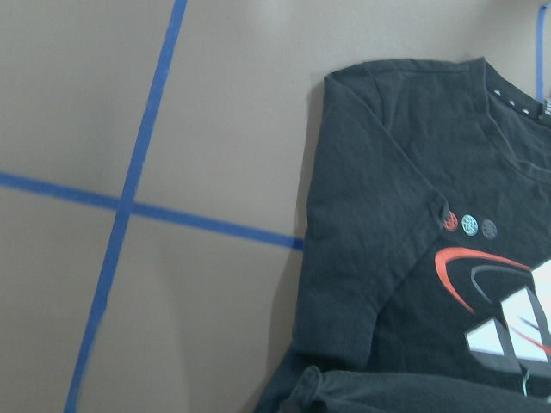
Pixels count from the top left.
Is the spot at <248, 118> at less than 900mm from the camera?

yes

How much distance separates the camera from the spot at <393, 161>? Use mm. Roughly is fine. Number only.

368

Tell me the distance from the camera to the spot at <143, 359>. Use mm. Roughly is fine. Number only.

287

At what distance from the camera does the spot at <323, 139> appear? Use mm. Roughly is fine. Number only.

354

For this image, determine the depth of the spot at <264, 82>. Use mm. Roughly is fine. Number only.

357

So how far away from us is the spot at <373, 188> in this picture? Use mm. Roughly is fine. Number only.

354

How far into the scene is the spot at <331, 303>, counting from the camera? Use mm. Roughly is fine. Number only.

323

